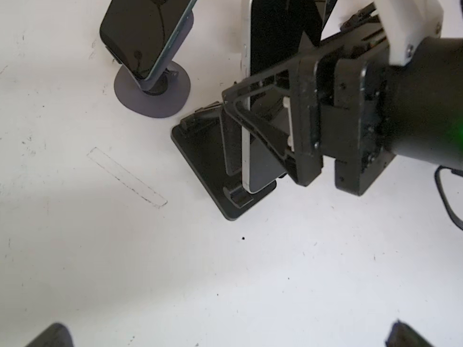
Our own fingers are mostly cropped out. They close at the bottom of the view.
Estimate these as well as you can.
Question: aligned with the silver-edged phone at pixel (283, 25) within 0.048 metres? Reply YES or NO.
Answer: NO

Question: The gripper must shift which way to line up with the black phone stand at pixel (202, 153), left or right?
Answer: left

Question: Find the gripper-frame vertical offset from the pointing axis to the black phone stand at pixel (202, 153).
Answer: down by 5.9 centimetres

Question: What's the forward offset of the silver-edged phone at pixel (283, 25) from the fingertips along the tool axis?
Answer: about 14.8 centimetres

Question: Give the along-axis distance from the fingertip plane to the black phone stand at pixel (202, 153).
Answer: about 24.9 centimetres

